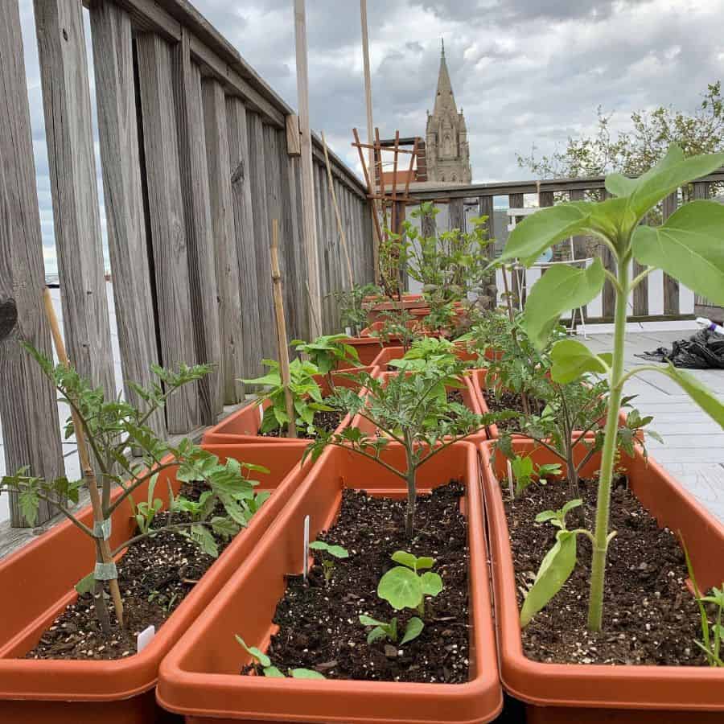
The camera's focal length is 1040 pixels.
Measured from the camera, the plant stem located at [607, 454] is 1.05 metres away.
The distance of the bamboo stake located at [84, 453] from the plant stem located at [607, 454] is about 0.55 metres.
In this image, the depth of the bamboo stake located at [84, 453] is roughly 1.12 metres.
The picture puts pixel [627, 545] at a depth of 1.32 metres.
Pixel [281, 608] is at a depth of 1.23 metres.
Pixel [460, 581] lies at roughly 1.26 metres from the camera.
